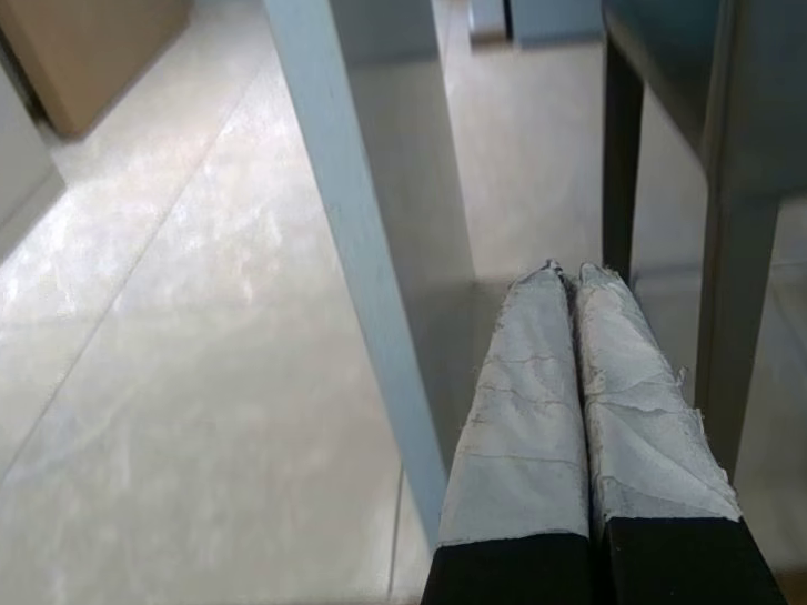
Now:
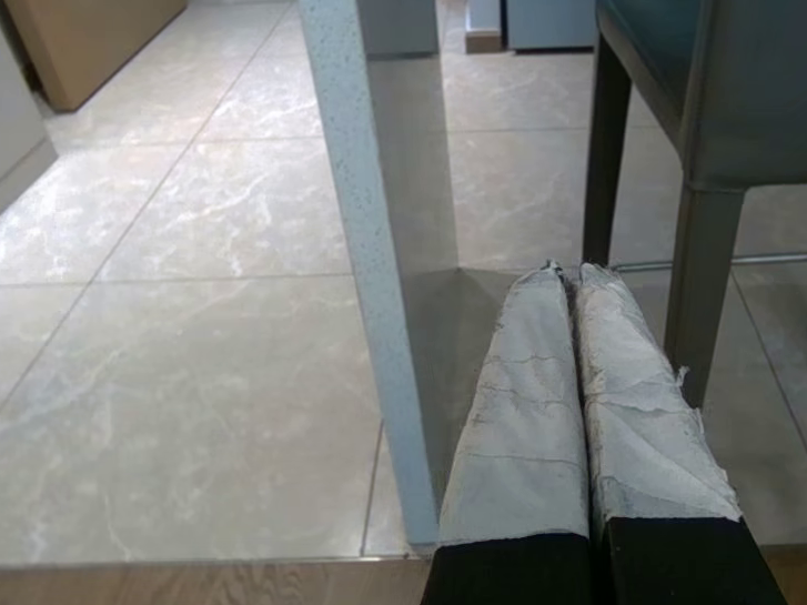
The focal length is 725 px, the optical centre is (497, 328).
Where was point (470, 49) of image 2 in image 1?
[475, 50]
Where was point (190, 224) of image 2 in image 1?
[200, 250]
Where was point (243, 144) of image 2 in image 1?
[250, 163]
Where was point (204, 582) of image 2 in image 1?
out of view
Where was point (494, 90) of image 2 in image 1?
[502, 90]
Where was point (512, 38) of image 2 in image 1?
[517, 35]
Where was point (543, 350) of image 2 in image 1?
on the gripper
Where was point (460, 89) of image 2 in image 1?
[465, 91]
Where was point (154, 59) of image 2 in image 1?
[159, 80]
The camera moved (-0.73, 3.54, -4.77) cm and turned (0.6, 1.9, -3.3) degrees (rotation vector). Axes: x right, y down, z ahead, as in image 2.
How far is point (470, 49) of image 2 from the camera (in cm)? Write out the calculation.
Same point in image 1: (475, 50)
Lens distortion: small
With the camera's turn undone = (475, 50) rotated by (-0.6, -1.9, 3.3) degrees = (467, 57)
Parallax in y = 57 − 49 = 8 px, too small to triangulate
Estimated depth ≈ 226.8 cm
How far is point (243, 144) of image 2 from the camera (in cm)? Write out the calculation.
Same point in image 1: (250, 163)
Lens distortion: small
With the camera's turn undone = (250, 163) rotated by (-0.6, -1.9, 3.3) degrees = (233, 154)
Parallax in x = 233 − 243 = -10 px
Pixels from centre = 233 − 497 = -264 px
Depth = (focal length × move right − pixels from centre × move ahead) / parallax = (725 × (-0.73) − (-264) × (-4.77)) / (-10) = (-529.25 − 1259.28) / (-10) = -1788.53 / (-10) = 178.9 cm
